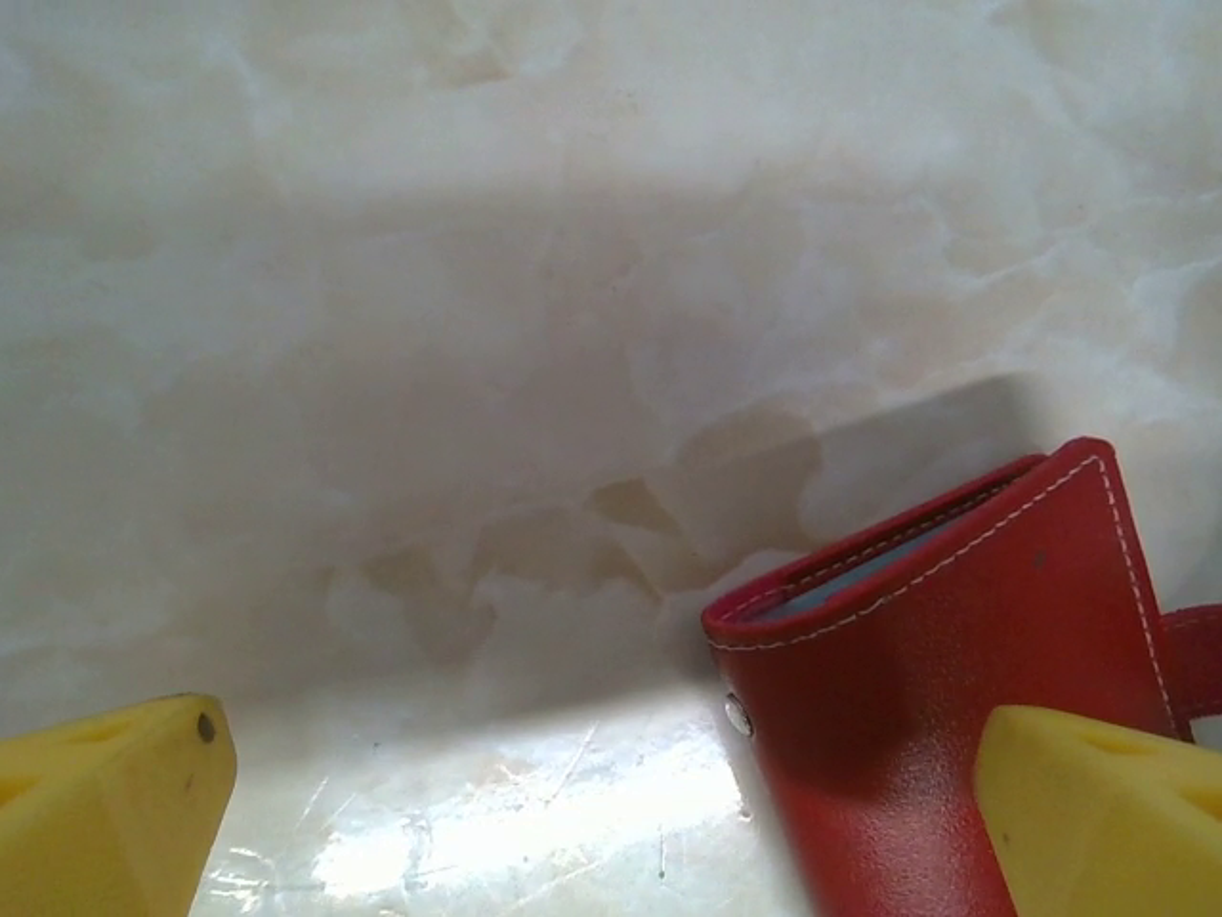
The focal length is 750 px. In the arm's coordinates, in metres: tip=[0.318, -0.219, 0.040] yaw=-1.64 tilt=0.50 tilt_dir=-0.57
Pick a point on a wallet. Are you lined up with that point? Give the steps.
Wallet: at (867, 658)
Spot straight below the gripper: (561, 676)
Offset right in the picture ≈ 0.038 m
Offset up in the picture ≈ 0.008 m
Picture right, in the arm's axes = (cos(yaw), sin(yaw)) = (cos(-1.64), sin(-1.64)) = (-0.069, -0.998)
Picture up, in the arm's axes = (-sin(yaw), cos(yaw)) = (0.998, -0.069)
Move = offset right × picture right + offset up × picture up = 0.038 × (-0.069, -0.998) + 0.008 × (0.998, -0.069) = (0.005, -0.038) m
New position = tip + move = (0.318, -0.219) + (0.005, -0.038) = (0.323, -0.257) m
Length of the move = √(0.005² + (-0.038)²) = 0.038 m
Lined up (within 0.02 m)? 0.038 ≥ 0.02, so no
